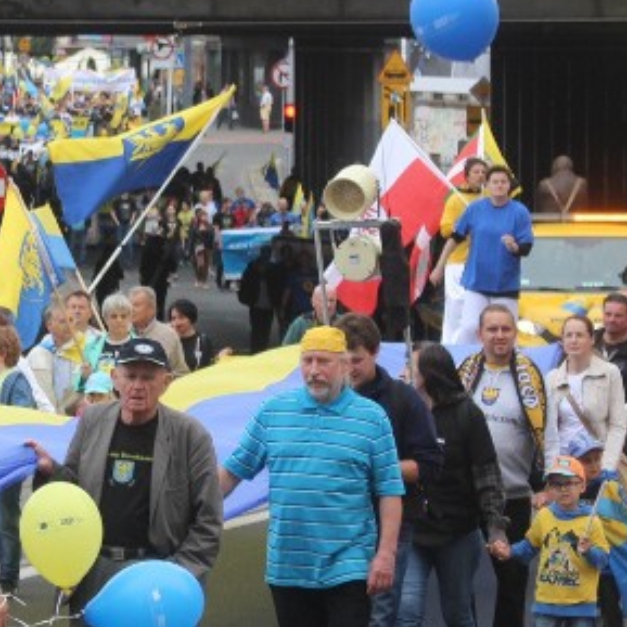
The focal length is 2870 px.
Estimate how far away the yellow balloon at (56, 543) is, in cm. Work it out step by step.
Endpoints: (62, 480), (62, 591)
Physical size ≈ 37.5 cm
Apparent size = 591 - 480 = 111 px
Distance from the camera = focal length · physical size / apparent size = 2870 · 37.5 / 111 = 969.6 cm
